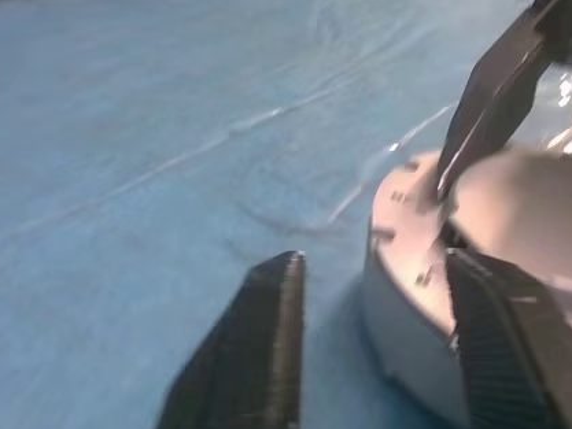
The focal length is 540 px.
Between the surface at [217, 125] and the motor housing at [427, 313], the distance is 16.7 cm.
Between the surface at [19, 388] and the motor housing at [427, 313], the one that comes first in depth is the motor housing at [427, 313].
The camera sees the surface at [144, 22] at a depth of 37.6 cm.
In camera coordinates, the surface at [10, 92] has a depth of 28.1 cm.
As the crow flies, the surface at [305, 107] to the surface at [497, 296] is 21.1 cm.
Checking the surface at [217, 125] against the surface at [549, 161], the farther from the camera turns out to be the surface at [217, 125].
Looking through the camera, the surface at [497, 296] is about 7.3 cm away.
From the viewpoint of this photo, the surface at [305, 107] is 27.3 cm away.
